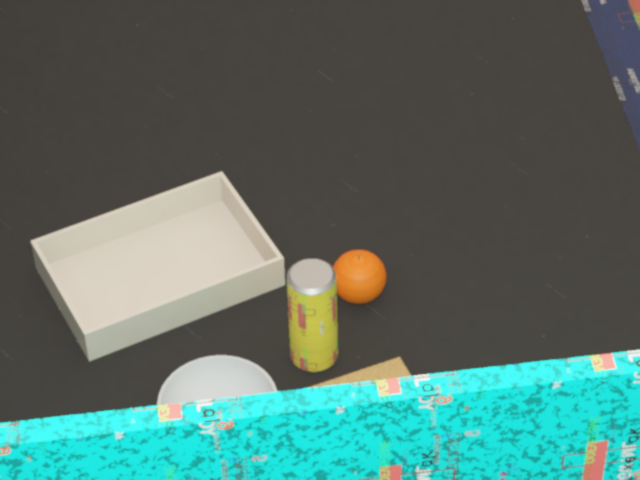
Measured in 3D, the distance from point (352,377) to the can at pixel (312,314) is 0.09 meters.
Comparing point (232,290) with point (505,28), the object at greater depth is point (505,28).
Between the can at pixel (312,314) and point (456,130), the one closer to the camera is the can at pixel (312,314).
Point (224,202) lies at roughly 2.16 meters from the camera.
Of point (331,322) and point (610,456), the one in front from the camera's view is point (610,456).
